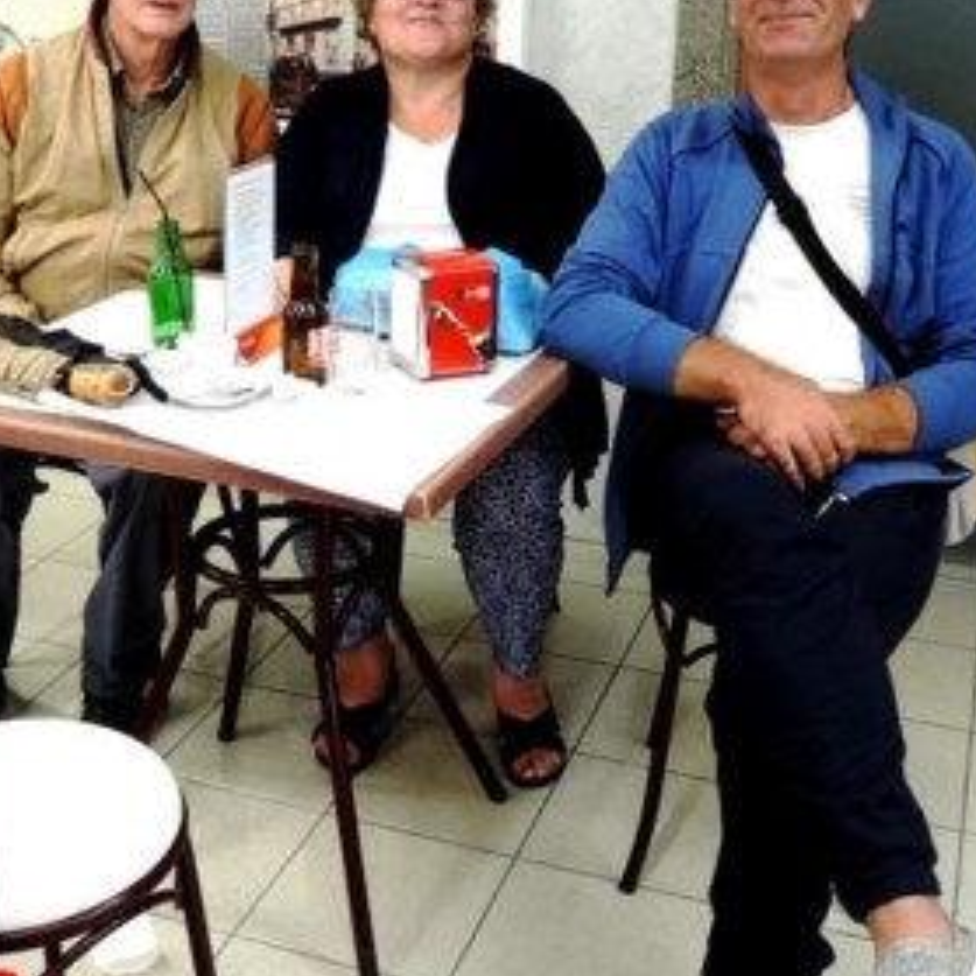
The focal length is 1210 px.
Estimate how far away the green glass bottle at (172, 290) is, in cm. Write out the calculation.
Endpoints: (170, 217), (170, 348)
Physical size ≈ 19.5 cm
Size in pixels = 348 − 217 = 131 px
Depth = focal length × physical size ÷ size in pixels = 1210 × 19.5 ÷ 131 = 180.1 cm
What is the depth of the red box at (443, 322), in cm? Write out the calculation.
Endpoints: (444, 250), (443, 379)
Physical size ≈ 17.7 cm
Size in pixels = √((444 − 443)² + (379 − 250)²) = 129 px
Depth = focal length × physical size ÷ size in pixels = 1210 × 17.7 ÷ 129 = 166.0 cm
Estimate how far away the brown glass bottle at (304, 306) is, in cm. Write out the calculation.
Endpoints: (304, 244), (304, 379)
Physical size ≈ 17.9 cm
Size in pixels = 379 − 244 = 135 px
Depth = focal length × physical size ÷ size in pixels = 1210 × 17.9 ÷ 135 = 160.4 cm
